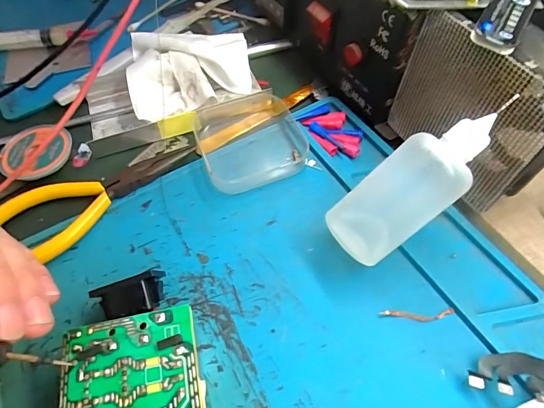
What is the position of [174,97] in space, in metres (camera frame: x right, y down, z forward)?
(-0.071, -0.077, 0.279)

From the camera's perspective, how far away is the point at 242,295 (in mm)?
202

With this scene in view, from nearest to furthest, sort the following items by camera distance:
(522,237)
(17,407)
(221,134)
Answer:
(17,407) < (522,237) < (221,134)

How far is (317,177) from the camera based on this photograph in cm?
24.3

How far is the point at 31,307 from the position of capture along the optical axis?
144mm

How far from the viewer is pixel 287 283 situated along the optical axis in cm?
20.5

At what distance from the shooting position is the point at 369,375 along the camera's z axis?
183 mm

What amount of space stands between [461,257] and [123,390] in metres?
0.175

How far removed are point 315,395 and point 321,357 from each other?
0.053 feet

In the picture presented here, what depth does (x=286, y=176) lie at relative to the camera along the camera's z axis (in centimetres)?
24.1

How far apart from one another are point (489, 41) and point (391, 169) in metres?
0.064

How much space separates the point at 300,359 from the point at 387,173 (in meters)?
0.096

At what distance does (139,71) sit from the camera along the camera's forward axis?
10.83 inches

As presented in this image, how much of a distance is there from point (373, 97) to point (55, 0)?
0.343m

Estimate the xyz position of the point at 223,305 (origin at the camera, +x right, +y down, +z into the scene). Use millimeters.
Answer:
(-25, 51, 200)

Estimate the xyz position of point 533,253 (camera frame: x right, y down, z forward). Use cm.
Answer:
(13.9, 2.6, 22.0)

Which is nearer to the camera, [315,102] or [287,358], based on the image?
[287,358]

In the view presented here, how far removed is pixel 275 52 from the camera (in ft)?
1.014

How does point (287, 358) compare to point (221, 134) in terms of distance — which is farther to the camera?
point (221, 134)

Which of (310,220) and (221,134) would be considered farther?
(221,134)

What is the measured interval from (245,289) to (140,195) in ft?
0.290

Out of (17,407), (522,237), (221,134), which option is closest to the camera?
(17,407)

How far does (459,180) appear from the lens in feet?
0.582
